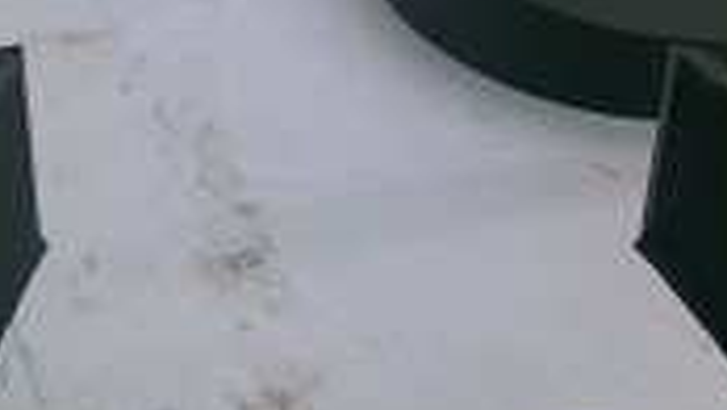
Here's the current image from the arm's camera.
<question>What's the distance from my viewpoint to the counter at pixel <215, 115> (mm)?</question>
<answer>Around 252 millimetres</answer>
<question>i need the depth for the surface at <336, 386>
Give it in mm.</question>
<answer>Around 196 millimetres</answer>
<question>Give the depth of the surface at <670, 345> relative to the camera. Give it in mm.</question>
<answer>Around 224 millimetres</answer>
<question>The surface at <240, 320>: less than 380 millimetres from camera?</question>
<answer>Yes</answer>
